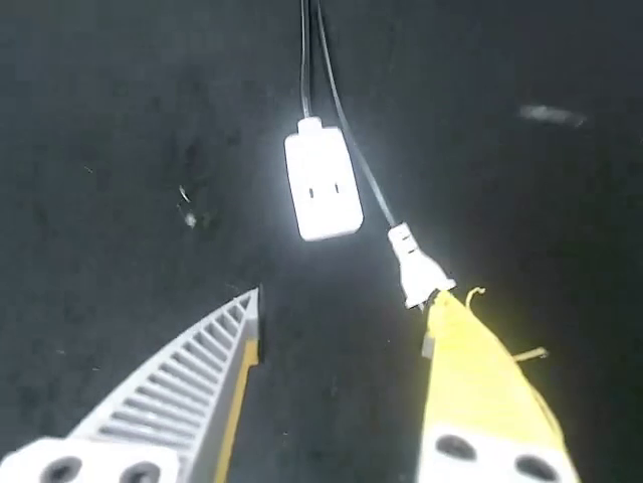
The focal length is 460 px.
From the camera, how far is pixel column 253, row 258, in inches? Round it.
Approx. 9 inches.
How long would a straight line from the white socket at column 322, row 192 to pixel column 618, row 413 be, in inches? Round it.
Approx. 7 inches.
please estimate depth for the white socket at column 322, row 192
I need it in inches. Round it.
Approx. 8 inches.
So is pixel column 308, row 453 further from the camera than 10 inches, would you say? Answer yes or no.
No.
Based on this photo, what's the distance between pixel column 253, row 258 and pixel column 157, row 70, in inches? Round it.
Approx. 4 inches.
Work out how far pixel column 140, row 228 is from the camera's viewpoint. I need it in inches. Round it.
Approx. 9 inches.
